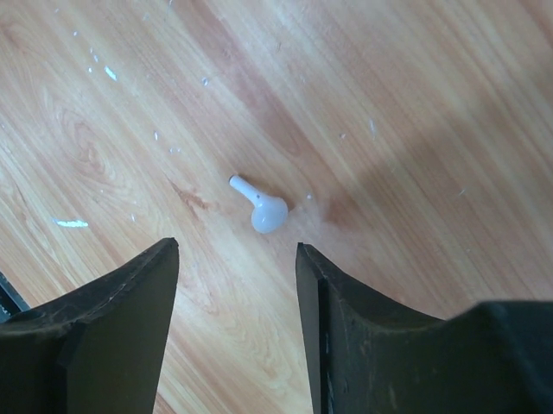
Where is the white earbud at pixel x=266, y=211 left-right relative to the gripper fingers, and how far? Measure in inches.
0.5 inches right.
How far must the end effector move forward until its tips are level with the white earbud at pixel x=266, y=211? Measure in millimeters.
About 26 millimeters.
